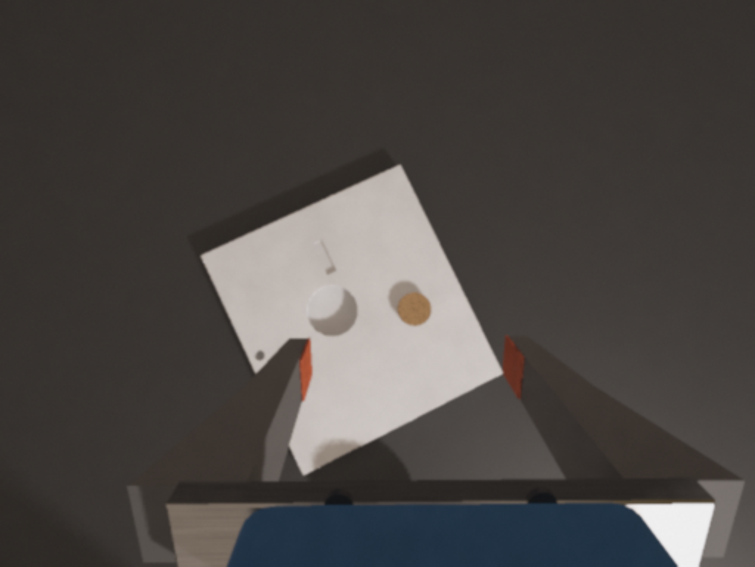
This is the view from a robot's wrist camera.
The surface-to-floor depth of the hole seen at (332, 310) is 1.1 centimetres.
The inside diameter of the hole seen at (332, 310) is 4.4 centimetres.
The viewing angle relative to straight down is 5°.
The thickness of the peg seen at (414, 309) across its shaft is 2.8 centimetres.
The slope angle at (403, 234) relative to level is 0°.
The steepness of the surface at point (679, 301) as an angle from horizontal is 0°.
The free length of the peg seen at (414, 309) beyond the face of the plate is 0.7 centimetres.
